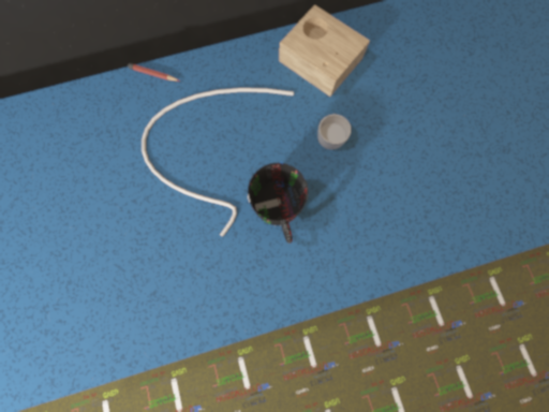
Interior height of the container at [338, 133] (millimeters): 25 mm
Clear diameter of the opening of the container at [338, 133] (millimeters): 53 mm
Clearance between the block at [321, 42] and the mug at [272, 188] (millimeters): 197 mm
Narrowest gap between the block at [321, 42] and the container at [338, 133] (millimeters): 58 mm
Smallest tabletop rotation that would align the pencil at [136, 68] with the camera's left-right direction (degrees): 18 deg
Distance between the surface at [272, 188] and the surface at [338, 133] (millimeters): 164 mm
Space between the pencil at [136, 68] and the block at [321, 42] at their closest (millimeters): 205 mm
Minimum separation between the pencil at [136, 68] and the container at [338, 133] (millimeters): 293 mm
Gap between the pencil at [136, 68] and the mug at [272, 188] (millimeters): 274 mm
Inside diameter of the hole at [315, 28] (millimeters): 49 mm
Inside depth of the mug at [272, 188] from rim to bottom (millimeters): 83 mm
